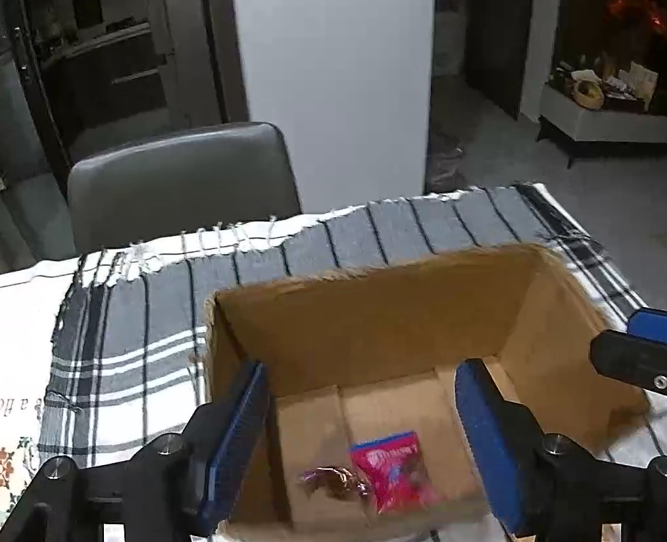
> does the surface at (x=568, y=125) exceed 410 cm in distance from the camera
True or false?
false
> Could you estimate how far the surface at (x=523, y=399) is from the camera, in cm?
Roughly 31.8 cm.
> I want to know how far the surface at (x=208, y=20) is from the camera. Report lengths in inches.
Around 39.0 in.
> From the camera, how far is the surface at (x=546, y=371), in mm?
Looks like 278 mm.
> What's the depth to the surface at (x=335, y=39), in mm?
Roughly 1069 mm from the viewpoint.
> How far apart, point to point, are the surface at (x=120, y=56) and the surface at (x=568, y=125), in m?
Around 3.155 m, point to point.
